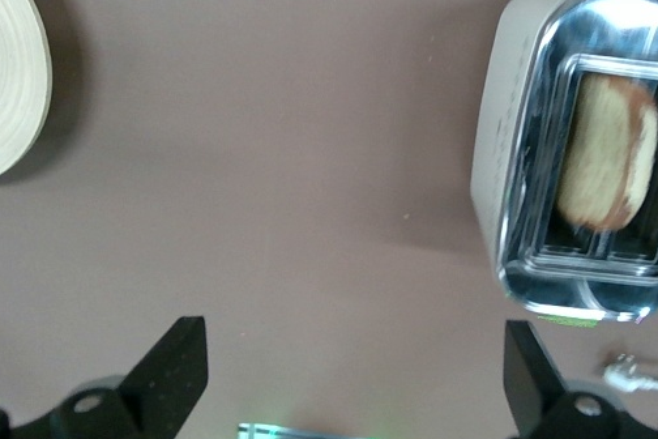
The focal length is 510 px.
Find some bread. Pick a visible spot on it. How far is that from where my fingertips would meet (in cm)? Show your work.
Where the fingertips would meet: at (360, 331), depth ≈ 16.4 cm
Bread: at (612, 144), depth ≈ 33.0 cm
Ahead = object depth − fingertip depth = 33.0 − 16.4 = 16.6 cm
Right of the fingertips ≈ 15.4 cm
Down from the fingertips ≈ -6.2 cm
Distance = √(ahead² + right² + down²) = √(16.6² + 15.4² + (-6.2)²) = 23.5 cm
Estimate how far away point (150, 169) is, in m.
0.556
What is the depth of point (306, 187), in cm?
55.9
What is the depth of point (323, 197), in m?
0.562
